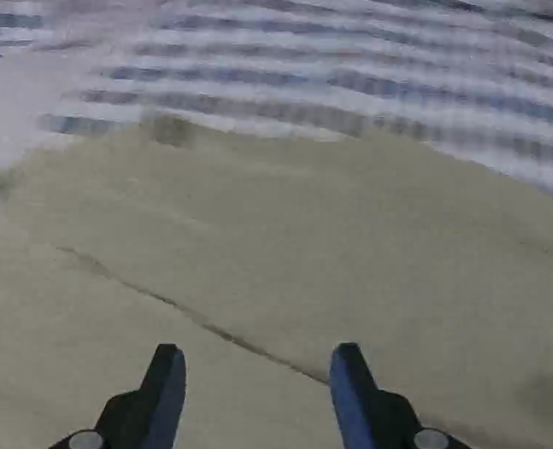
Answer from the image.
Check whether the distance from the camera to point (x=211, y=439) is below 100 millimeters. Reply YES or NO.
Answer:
NO
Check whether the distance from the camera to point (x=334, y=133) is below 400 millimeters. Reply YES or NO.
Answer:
YES
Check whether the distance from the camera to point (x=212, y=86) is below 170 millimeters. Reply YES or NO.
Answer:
NO
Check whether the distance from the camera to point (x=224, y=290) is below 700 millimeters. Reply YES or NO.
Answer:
YES
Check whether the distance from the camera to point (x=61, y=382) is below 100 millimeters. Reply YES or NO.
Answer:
NO
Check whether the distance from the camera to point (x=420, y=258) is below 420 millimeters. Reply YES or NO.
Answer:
YES
